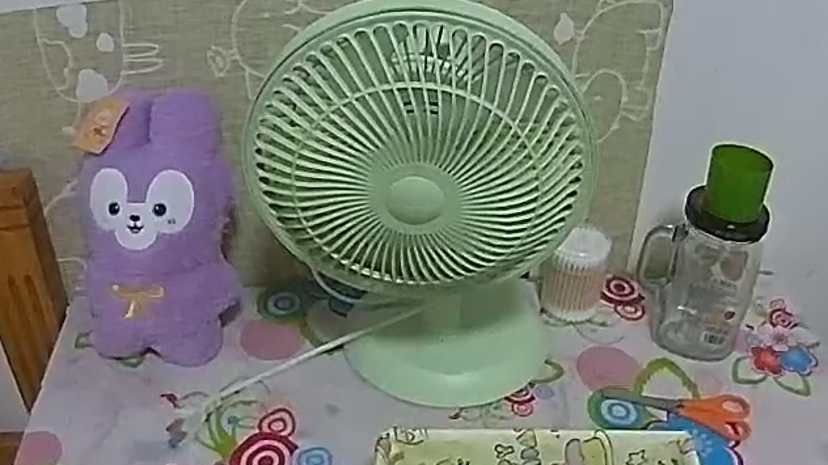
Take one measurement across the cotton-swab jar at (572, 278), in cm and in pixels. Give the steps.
Real span: about 8.8 cm
Opposite edges: (562, 320), (586, 227)
Span in pixels = sqrt((586 - 562)^2 + (320 - 227)^2) = 96 px
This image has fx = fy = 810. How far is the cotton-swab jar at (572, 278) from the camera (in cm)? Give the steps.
Depth = focal length * real span / span in pixels = 810 * 8.8 / 96 = 74.3 cm
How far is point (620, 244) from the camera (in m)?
0.78
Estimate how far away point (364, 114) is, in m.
0.44
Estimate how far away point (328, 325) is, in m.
0.72
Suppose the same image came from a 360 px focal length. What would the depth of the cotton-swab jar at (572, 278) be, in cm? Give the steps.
Depth = focal length * real span / span in pixels = 360 * 8.8 / 96 = 33.0 cm
